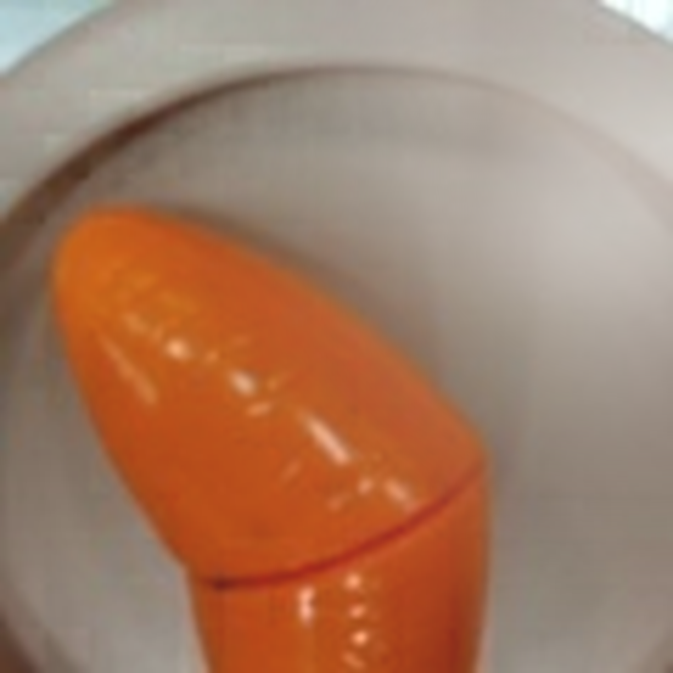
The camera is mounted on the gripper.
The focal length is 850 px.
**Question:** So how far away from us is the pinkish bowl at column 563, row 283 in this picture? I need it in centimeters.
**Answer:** approximately 10.7 cm

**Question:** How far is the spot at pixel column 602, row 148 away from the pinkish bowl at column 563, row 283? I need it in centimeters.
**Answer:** approximately 1.7 cm

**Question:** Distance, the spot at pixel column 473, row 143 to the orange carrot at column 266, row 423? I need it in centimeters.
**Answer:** approximately 4.4 cm

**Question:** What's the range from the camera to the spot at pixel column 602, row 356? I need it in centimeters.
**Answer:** approximately 11.0 cm

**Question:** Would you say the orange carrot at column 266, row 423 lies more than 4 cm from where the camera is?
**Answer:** yes

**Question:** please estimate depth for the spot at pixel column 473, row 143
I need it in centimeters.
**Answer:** approximately 10.1 cm

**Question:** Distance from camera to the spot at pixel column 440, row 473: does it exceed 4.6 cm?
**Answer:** yes

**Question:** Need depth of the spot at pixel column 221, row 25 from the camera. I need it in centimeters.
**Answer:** approximately 9.2 cm

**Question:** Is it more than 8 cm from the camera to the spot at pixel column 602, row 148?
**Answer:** yes

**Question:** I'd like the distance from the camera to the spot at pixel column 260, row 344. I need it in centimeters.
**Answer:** approximately 8.6 cm

